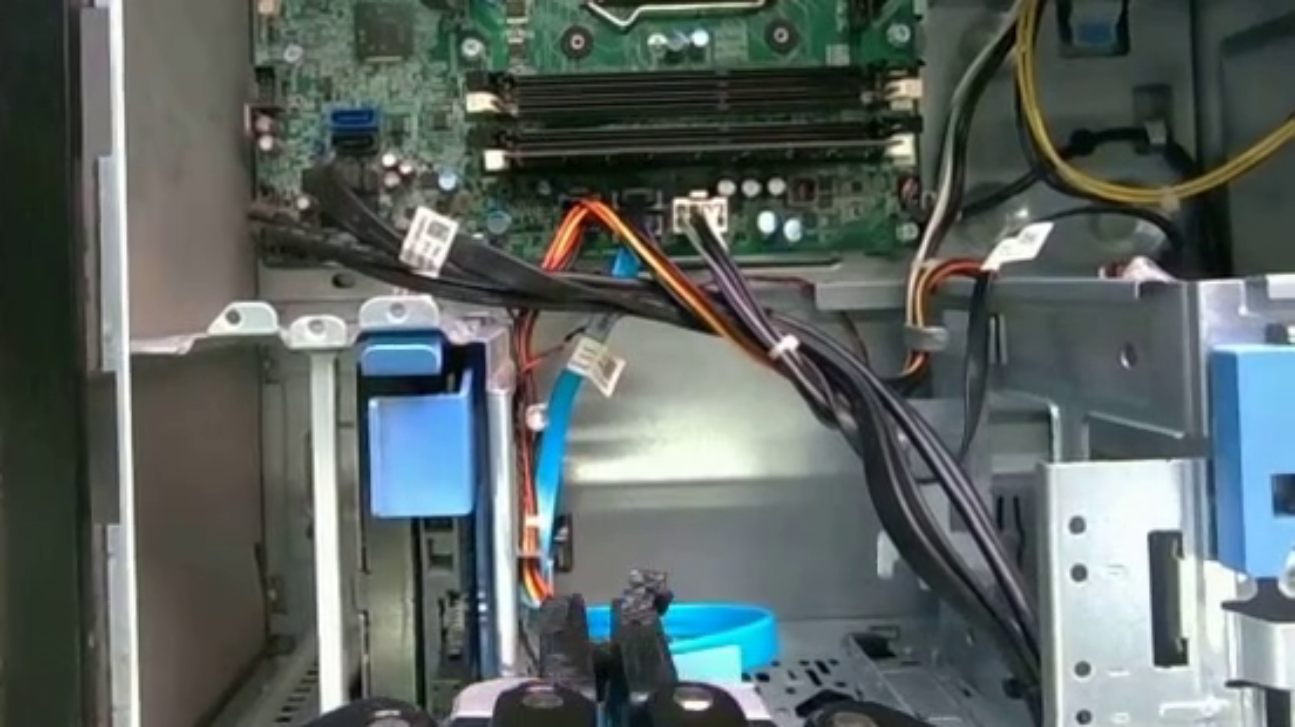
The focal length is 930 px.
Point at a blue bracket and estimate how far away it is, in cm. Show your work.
Location: (1251, 376)
Endpoints: (1251, 345), (1251, 575)
Apparent size = 575 - 345 = 230 px
True size ≈ 4.6 cm
Distance from the camera = focal length × true size / apparent size = 930 × 4.6 / 230 = 18.6 cm
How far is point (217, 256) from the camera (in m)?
0.301
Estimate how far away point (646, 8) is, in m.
0.339
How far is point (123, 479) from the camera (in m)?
0.191
